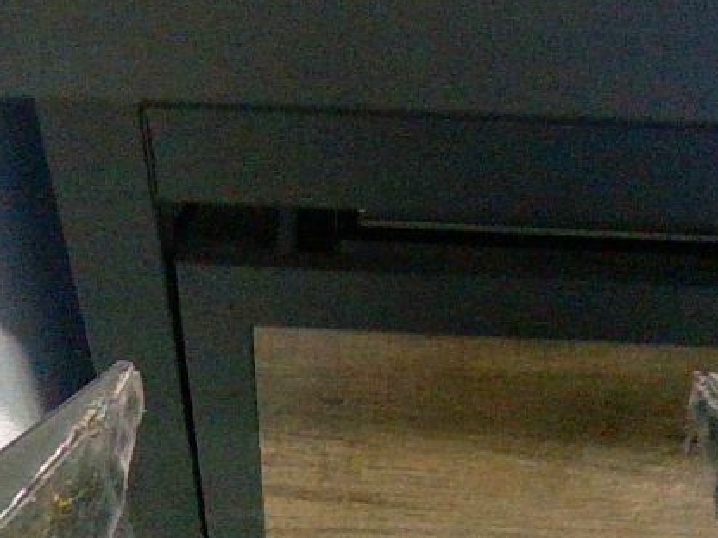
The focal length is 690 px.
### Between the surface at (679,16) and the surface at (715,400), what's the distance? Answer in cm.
10.4cm.

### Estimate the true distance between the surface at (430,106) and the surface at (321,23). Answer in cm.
3.4cm.

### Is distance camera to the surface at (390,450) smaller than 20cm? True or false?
False.

